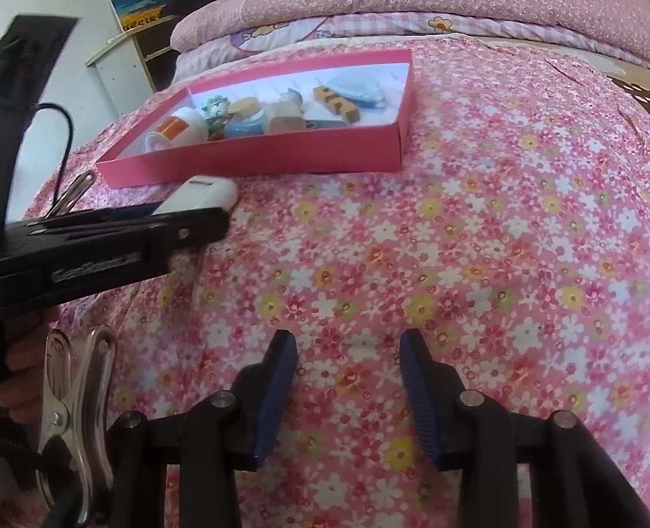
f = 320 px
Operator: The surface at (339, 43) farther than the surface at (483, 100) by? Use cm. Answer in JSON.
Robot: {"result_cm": 23.1}
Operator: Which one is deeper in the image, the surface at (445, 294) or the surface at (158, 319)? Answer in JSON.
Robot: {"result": "surface at (158, 319)"}
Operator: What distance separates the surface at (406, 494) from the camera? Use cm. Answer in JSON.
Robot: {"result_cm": 8.8}
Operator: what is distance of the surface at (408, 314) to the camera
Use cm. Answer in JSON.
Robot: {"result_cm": 12.8}
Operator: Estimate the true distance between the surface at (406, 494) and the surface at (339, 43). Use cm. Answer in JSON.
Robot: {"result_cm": 58.4}
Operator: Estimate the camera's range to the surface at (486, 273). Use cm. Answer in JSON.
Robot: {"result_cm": 12.8}
